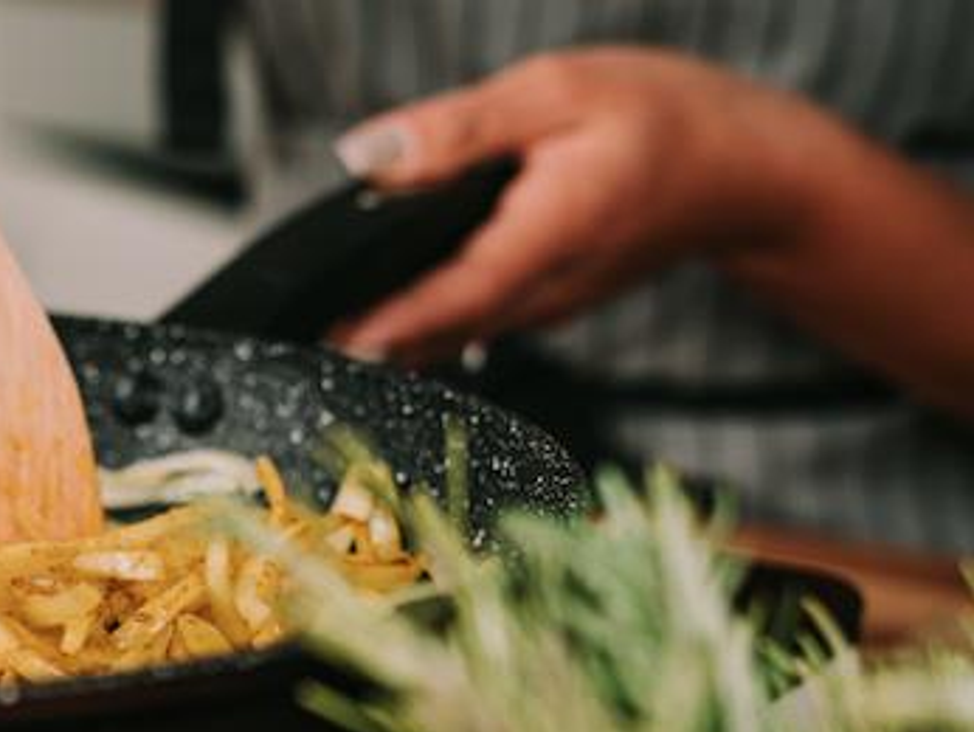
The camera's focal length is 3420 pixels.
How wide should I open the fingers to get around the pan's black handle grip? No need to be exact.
25 mm.
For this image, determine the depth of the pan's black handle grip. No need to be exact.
724 mm.
